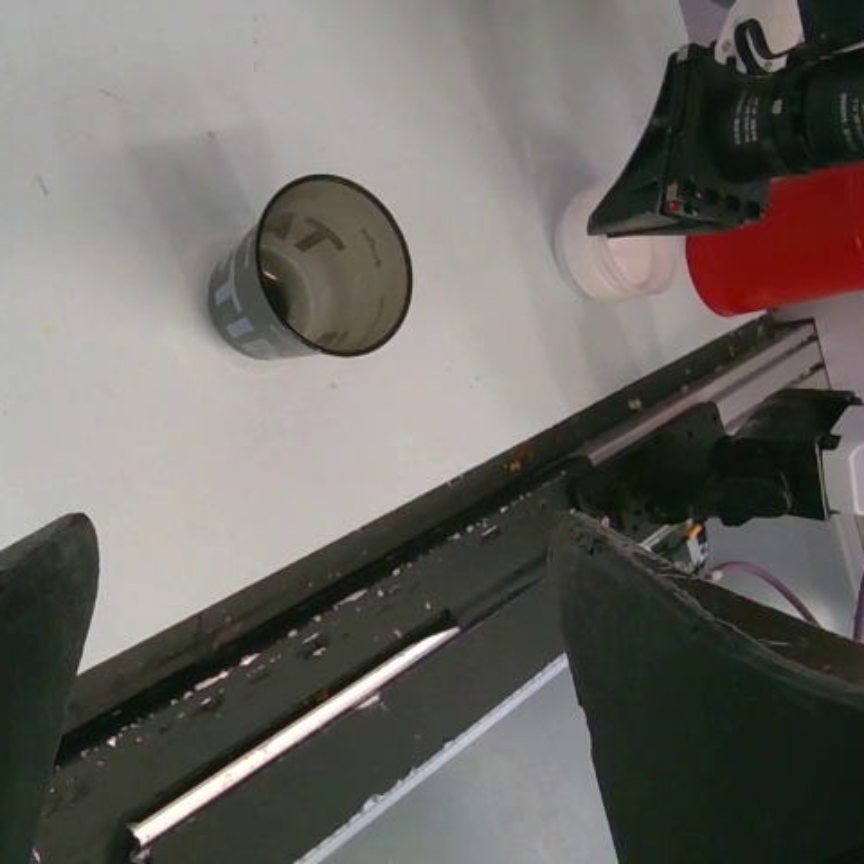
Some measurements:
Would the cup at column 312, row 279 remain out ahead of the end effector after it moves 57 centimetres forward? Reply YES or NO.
NO
